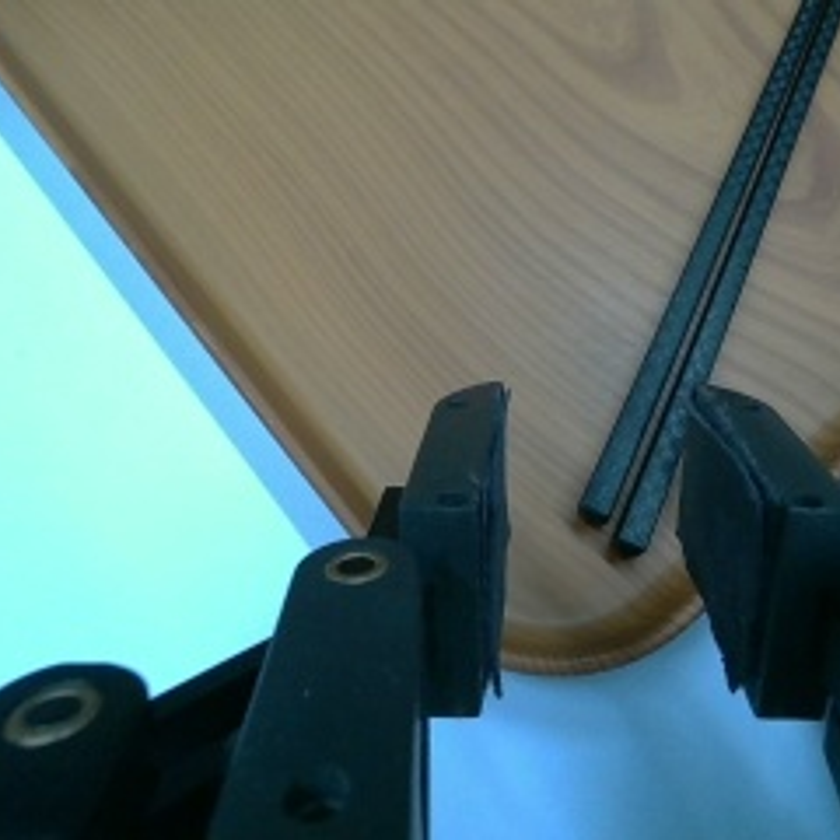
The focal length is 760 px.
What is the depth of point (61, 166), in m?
0.170
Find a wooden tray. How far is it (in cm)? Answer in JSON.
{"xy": [400, 183], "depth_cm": 17.0}
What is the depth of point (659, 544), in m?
0.144
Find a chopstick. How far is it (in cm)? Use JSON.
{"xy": [642, 446], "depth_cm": 15.0}
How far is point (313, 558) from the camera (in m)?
0.072
